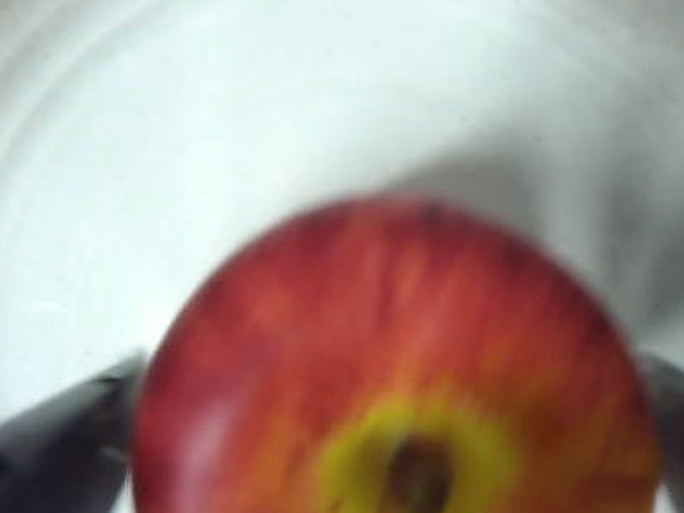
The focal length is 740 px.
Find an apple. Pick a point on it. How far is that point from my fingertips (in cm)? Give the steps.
Where the fingertips would meet: at (395, 374), depth ≈ 13.4 cm
Apple: at (388, 388), depth ≈ 8.3 cm
Ahead = object depth - fingertip depth = 8.3 - 13.4 = -5.1 cm
Right of the fingertips ≈ -0.1 cm
Down from the fingertips ≈ -0.8 cm
Straight-line distance = sqrt(ahead^2 + right^2 + down^2) = sqrt((-5.1)^2 + (-0.1)^2 + (-0.8)^2) = 5.2 cm
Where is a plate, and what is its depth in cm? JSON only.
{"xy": [188, 40], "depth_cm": 13.5}
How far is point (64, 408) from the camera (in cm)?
10.5
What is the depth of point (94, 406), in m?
0.110
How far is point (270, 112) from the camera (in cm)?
13.7
